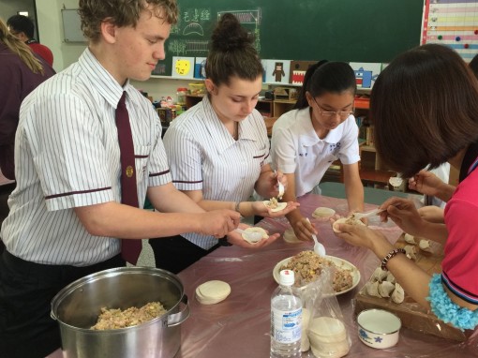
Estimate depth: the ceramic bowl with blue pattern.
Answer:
That's 1.39 m.
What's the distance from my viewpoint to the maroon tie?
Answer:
It's about 1.53 m away.
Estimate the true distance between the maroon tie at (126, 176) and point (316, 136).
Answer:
Estimated: 0.86 m.
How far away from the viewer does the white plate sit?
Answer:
About 1.71 m.
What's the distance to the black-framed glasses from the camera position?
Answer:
About 2.09 m.
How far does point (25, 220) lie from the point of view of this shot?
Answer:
About 1.49 m from the camera.
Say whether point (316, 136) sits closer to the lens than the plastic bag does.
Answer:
No.
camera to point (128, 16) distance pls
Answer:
Approximately 1.42 m.
